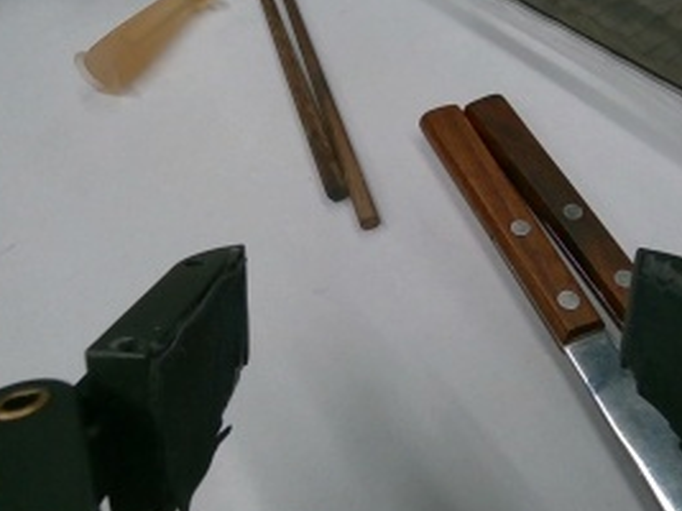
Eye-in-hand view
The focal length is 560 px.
camera depth of point (581, 203)	0.165 metres
3D dist point (251, 213) to point (287, 200)	0.013 metres
point (501, 433) range from camera	0.138 metres
distance point (667, 266) to point (581, 203)	0.086 metres
point (573, 26)/point (667, 266) farther from lens	point (573, 26)
point (287, 200) z distance from camera	0.196 metres
more distant: point (484, 371) or point (251, 213)	point (251, 213)
